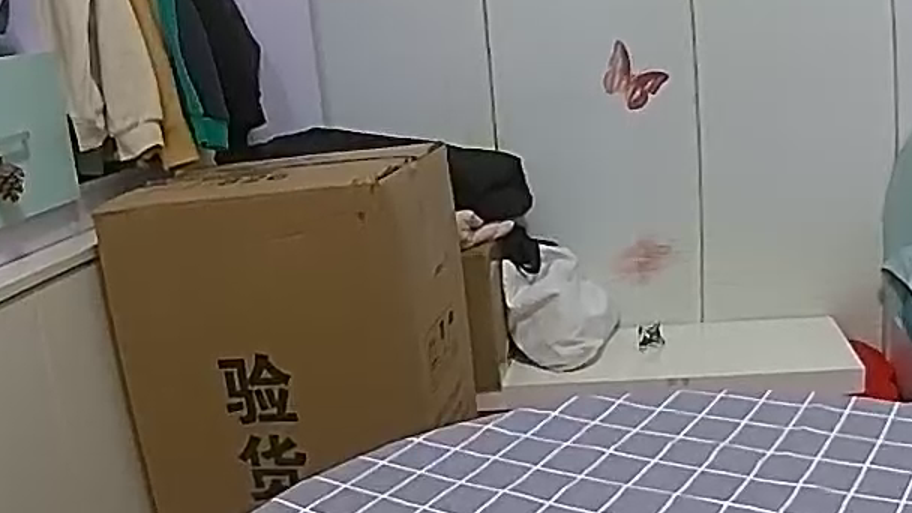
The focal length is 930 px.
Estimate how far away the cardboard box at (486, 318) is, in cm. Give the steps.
True size ≈ 25.3 cm
Opposite edges: (479, 245), (494, 390)
Size in the image = √((494 - 479)² + (390 - 245)²) = 146 px
Depth = focal length × true size / size in the image = 930 × 25.3 / 146 = 161.2 cm
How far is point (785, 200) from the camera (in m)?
1.70
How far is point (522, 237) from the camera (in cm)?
170.2
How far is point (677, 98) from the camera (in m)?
1.69
